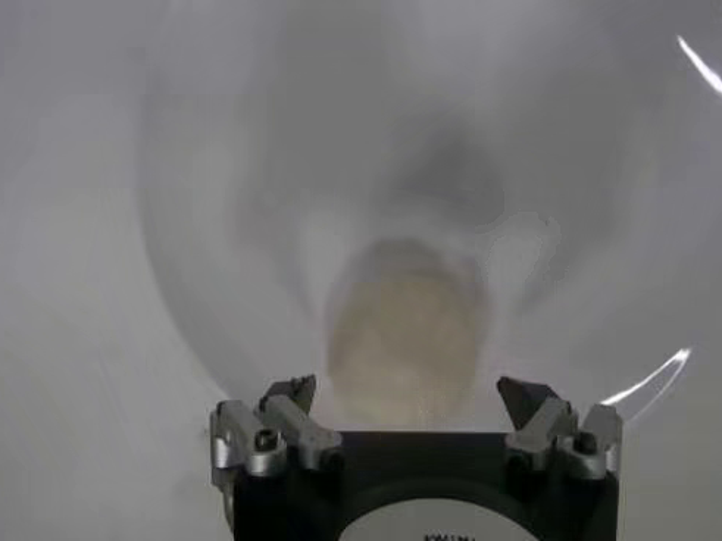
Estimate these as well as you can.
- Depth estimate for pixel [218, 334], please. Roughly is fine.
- Estimated at 26 centimeters.
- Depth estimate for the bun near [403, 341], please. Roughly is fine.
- Estimated at 27 centimeters.
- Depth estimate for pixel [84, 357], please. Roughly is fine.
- Estimated at 27 centimeters.
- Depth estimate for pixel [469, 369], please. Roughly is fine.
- Estimated at 27 centimeters.
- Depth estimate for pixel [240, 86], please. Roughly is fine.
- Estimated at 25 centimeters.
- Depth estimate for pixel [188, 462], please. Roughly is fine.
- Estimated at 28 centimeters.
